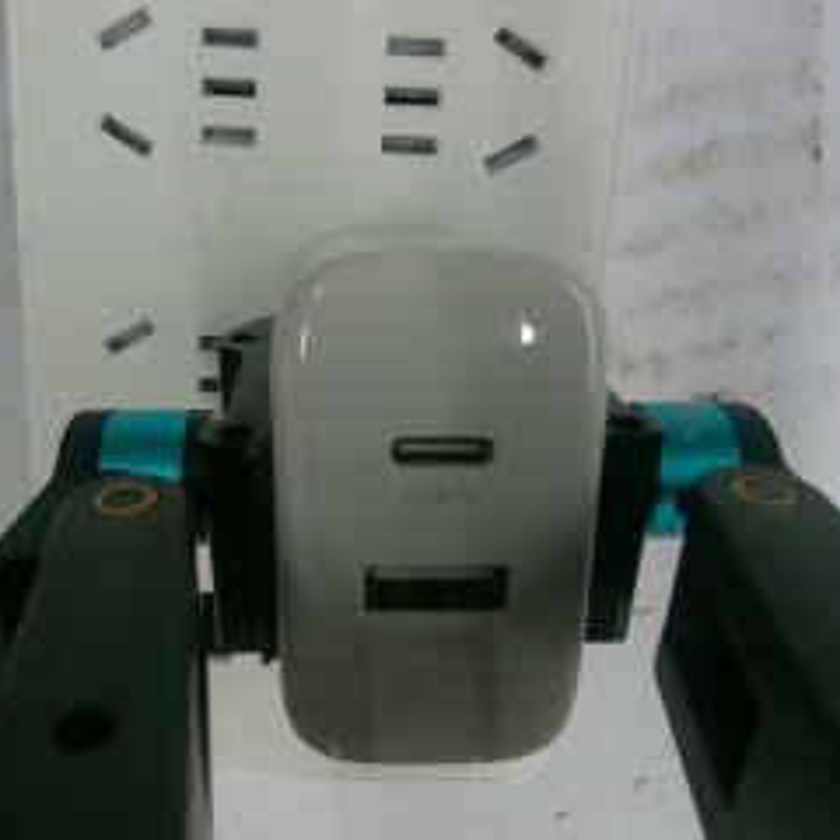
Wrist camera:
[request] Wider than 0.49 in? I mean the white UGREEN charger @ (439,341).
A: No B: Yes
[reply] B: Yes
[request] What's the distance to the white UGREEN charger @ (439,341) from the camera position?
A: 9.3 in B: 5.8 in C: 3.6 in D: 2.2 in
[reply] D: 2.2 in
